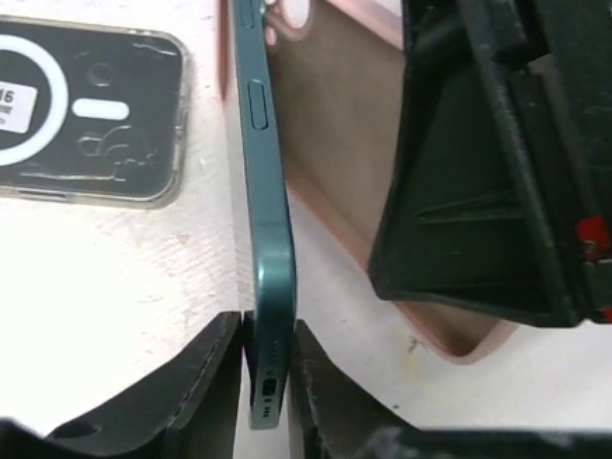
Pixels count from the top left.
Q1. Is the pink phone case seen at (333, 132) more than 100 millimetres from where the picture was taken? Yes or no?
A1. yes

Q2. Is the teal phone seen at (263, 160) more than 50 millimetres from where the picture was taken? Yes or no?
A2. yes

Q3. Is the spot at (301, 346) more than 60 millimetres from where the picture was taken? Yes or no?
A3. yes

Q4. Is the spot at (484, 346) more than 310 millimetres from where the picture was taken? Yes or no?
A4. no

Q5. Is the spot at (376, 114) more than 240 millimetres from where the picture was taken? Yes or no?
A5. no

